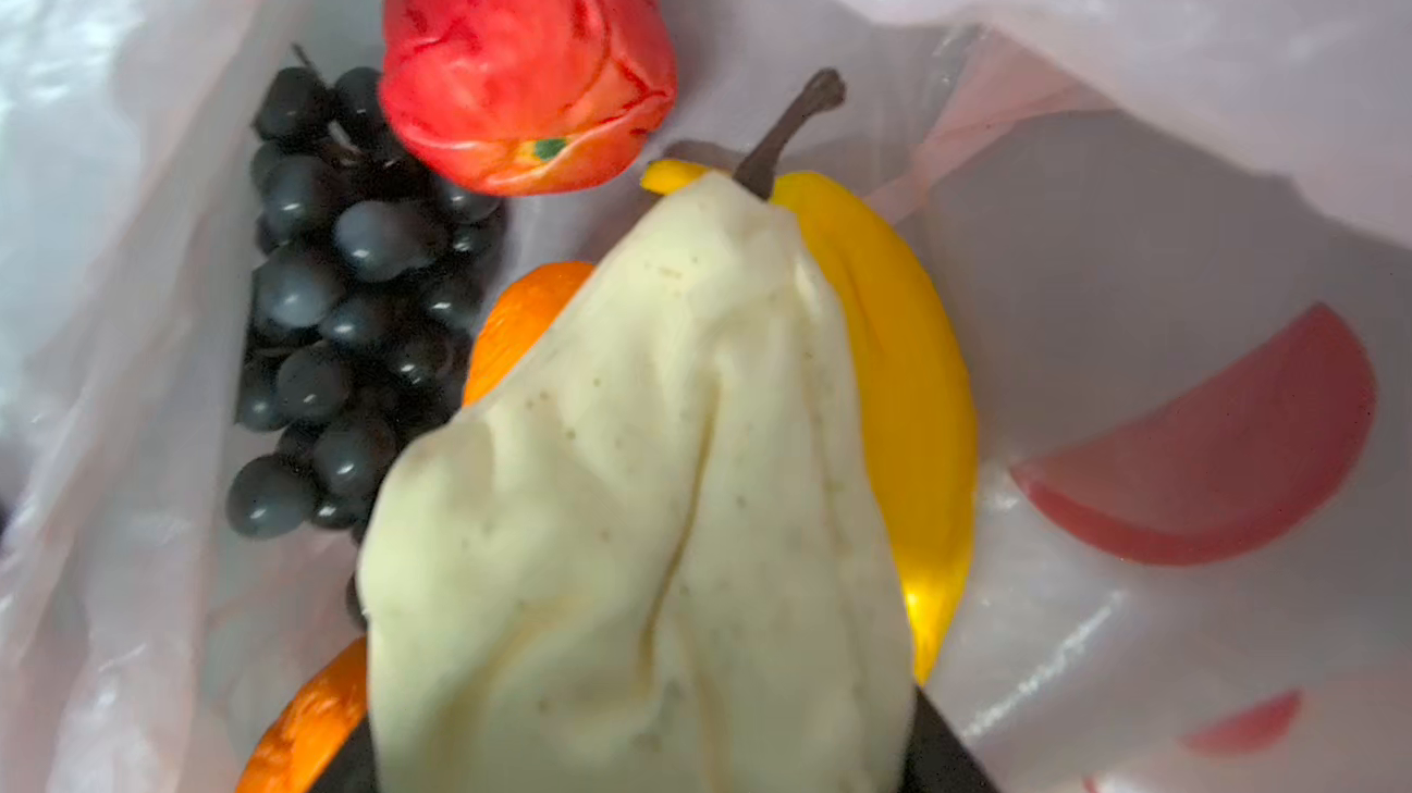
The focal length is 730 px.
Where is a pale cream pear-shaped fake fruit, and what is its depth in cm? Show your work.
Location: (645, 560)
Opposite edges: (361, 600), (891, 557)
Span in the image = √((891 − 361)² + (600 − 557)²) = 532 px
True span ≈ 5.5 cm
Distance = focal length × true span ÷ span in the image = 730 × 5.5 ÷ 532 = 7.5 cm
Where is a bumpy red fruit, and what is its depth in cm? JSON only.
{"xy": [525, 29], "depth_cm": 15.1}
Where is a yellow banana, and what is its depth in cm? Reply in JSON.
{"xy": [904, 356], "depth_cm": 15.0}
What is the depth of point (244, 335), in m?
0.182
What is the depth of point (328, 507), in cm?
18.3
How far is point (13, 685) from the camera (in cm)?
14.0
